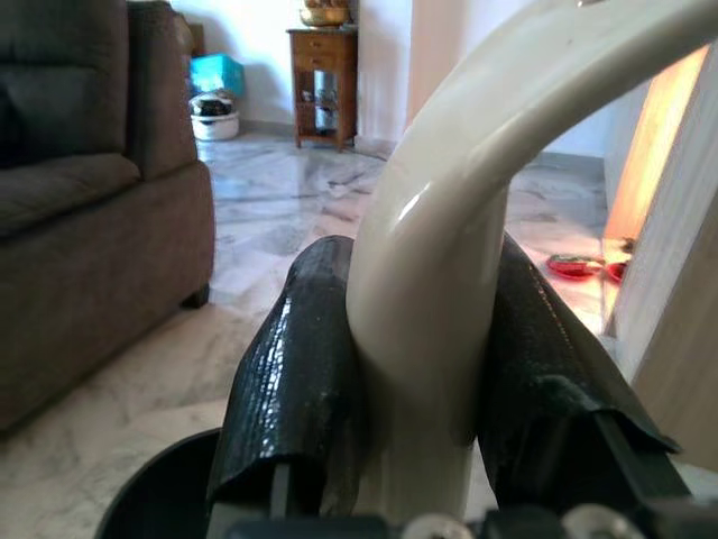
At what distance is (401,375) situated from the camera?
6.3 cm

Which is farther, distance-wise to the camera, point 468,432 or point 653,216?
point 653,216

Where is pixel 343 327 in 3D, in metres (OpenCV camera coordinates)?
(-0.002, 0.009, 0.064)

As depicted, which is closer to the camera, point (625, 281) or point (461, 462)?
point (461, 462)

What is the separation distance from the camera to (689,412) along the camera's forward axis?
2.894ft

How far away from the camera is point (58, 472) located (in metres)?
0.915

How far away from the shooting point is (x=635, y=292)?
1.097m

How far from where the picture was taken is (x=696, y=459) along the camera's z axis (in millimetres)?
918

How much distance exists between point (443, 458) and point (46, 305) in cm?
101.0

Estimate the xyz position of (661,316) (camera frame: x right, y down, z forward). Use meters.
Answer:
(0.580, 0.100, 0.868)

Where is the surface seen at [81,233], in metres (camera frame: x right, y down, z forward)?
(-0.552, -0.062, 0.903)

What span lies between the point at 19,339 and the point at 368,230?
102.0cm

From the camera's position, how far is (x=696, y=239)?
81.3 cm

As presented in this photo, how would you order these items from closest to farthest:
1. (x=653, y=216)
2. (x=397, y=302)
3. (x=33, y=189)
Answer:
(x=397, y=302), (x=33, y=189), (x=653, y=216)

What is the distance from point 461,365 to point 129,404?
119.1cm

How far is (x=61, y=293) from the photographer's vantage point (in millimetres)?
895

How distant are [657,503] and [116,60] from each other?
43.98 inches

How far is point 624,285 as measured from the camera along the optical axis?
125.9 cm

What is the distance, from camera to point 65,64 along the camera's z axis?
0.906 metres

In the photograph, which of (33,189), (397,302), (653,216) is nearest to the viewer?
(397,302)

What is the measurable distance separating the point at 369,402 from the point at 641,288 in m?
1.197

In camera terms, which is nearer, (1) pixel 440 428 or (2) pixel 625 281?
(1) pixel 440 428
